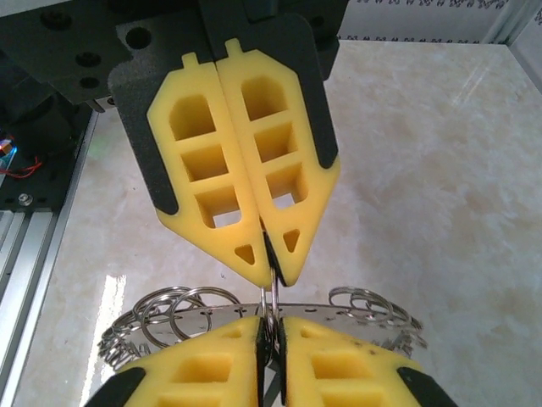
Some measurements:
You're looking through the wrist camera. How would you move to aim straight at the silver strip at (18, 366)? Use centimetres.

Left by 22.6 centimetres, down by 18.4 centimetres.

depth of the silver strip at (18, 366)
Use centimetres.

~29.5 centimetres.

